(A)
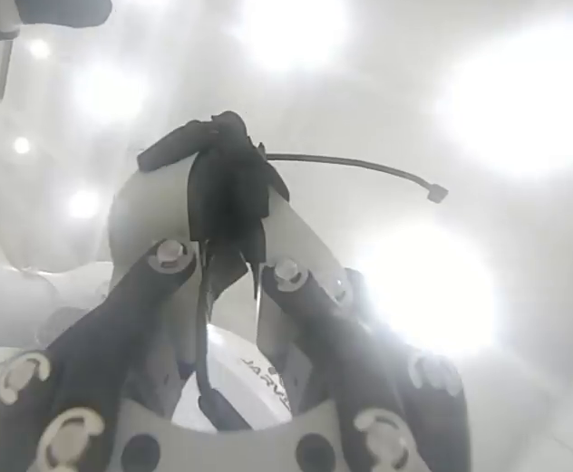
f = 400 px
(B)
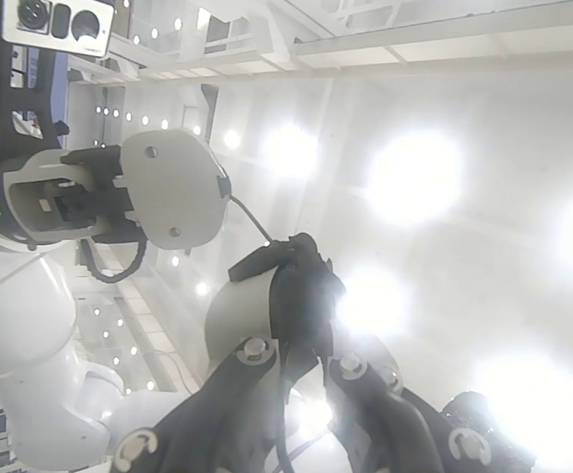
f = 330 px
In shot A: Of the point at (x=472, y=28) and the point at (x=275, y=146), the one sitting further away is the point at (x=275, y=146).
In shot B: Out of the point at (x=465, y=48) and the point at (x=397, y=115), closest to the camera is the point at (x=465, y=48).
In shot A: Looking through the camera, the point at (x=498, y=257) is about five hundred seventeen centimetres away.
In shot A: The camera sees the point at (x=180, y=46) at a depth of four hundred ninety-seven centimetres.
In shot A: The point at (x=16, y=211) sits five hundred ninety-seven centimetres from the camera.
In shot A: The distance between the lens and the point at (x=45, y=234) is five hundred eighty-seven centimetres.
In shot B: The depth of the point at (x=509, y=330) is four hundred eighteen centimetres.
